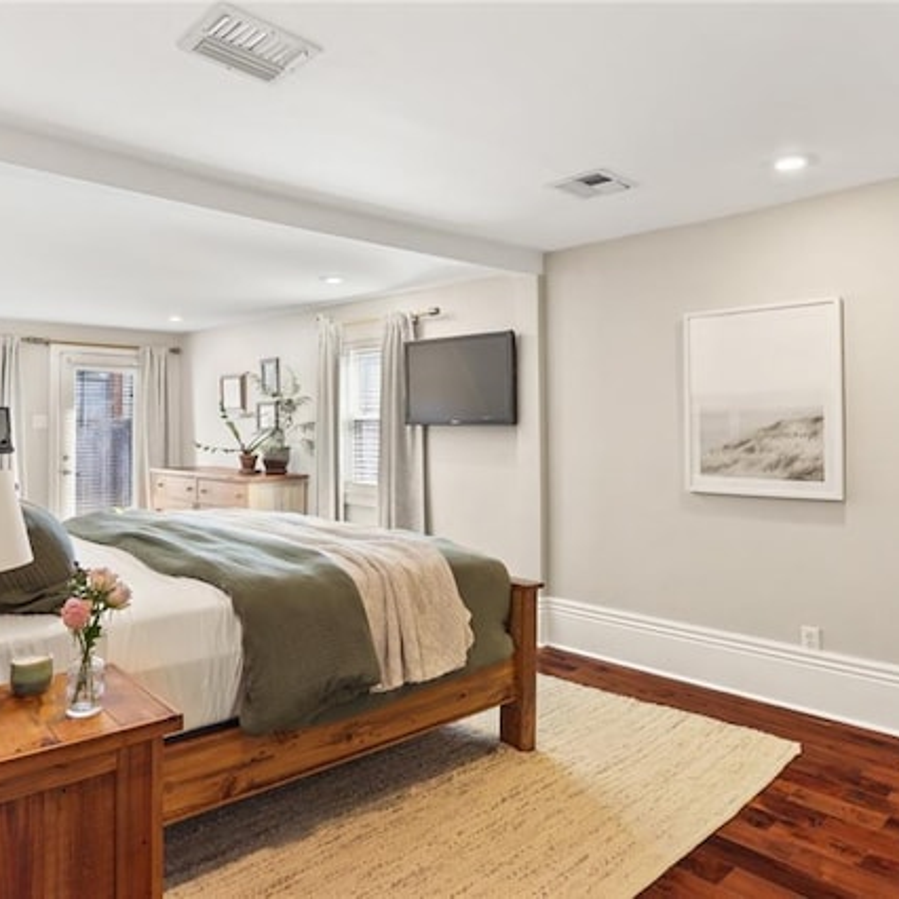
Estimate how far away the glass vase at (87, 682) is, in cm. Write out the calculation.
Opposite edges: (93, 652), (85, 718)
Actual size ≈ 15.7 cm
Size in the image = √((93 − 85)² + (718 − 652)²) = 66 px
Focal length ≈ 730 px
Distance from the camera = focal length × actual size ÷ size in the image = 730 × 15.7 ÷ 66 = 173.7 cm
